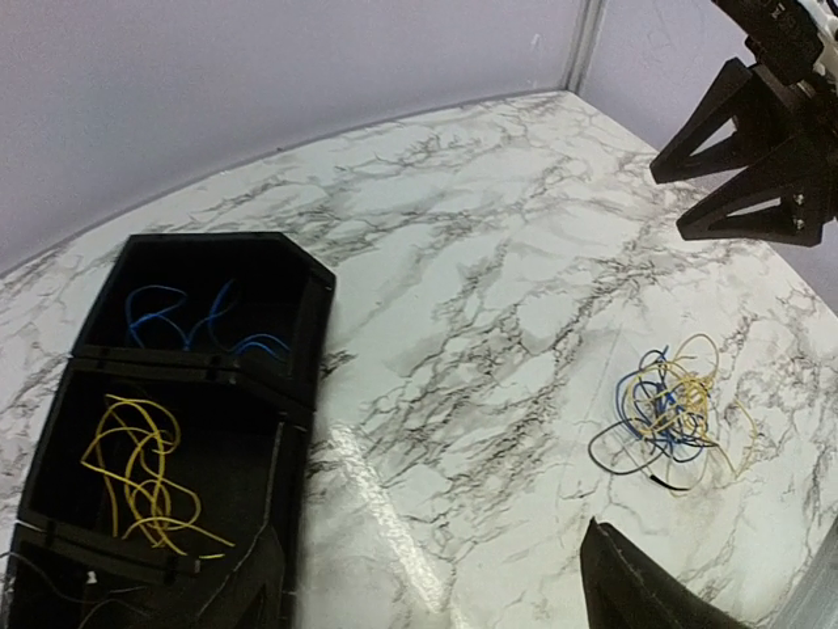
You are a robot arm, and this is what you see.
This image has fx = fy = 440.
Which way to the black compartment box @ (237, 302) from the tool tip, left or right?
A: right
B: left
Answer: B
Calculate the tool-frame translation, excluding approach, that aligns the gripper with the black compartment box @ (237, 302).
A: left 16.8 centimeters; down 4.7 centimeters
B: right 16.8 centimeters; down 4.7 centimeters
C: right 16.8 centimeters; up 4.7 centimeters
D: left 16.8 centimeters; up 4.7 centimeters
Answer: A
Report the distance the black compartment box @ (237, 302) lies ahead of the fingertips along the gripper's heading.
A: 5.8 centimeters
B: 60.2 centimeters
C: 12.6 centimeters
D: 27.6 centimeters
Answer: D
